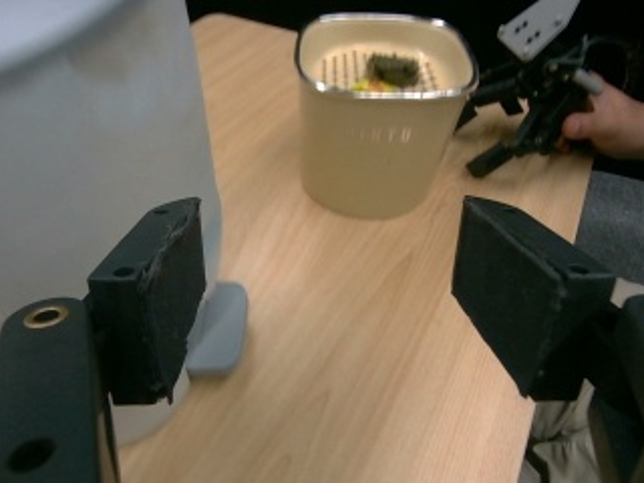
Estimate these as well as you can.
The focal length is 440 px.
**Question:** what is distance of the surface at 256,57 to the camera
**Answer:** 62.0 cm

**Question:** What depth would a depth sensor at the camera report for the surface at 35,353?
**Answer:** 6.1 cm

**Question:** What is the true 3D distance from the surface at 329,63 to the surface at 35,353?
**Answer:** 38.2 cm

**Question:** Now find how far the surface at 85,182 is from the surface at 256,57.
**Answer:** 54.4 cm

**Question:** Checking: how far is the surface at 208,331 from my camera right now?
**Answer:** 29.0 cm

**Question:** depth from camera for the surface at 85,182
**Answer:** 13.4 cm

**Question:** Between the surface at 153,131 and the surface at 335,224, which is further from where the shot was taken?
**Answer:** the surface at 335,224

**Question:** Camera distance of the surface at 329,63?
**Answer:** 39.6 cm

